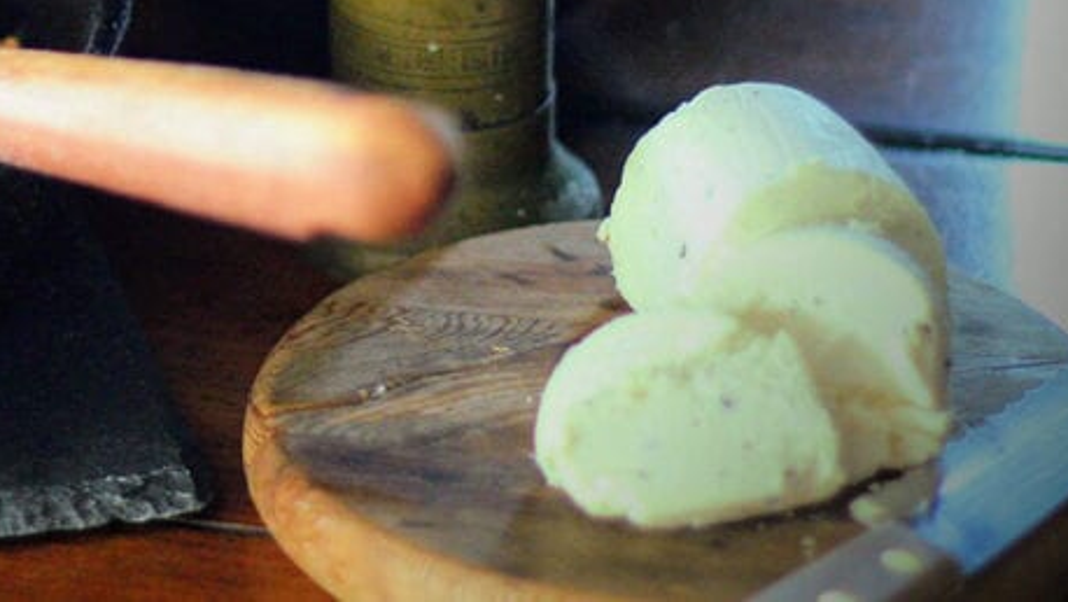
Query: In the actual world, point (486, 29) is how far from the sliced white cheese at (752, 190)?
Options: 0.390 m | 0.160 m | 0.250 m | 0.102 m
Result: 0.102 m
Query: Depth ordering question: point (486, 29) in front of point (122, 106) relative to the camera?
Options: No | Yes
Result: No
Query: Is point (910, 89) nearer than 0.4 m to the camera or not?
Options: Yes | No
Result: No
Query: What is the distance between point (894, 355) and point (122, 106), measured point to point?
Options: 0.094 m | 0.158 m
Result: 0.158 m
